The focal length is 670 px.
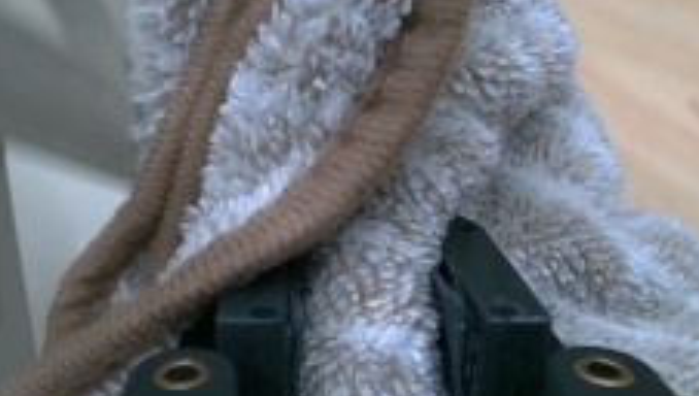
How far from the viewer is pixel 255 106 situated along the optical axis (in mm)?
86

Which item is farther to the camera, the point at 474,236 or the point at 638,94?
the point at 638,94

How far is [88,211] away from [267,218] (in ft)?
0.32

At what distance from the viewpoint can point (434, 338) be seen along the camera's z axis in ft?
0.28

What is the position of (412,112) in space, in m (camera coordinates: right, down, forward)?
(0.008, -0.011, 0.086)

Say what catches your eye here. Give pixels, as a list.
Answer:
- fluffy grey towel (419,109)

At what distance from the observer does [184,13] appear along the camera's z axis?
0.10 m

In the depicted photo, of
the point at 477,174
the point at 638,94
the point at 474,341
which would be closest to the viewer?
the point at 474,341

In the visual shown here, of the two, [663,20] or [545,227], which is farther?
[663,20]

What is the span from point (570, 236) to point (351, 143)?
4.2 cm

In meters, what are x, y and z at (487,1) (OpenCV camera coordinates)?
(0.020, -0.028, 0.100)

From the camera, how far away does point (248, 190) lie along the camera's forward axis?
0.289 ft

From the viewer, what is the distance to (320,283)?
8.7 centimetres

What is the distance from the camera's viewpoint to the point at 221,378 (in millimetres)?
66

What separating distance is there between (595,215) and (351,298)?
1.95 inches

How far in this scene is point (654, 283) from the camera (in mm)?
108

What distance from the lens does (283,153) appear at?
87mm

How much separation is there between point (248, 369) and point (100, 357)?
2.3cm
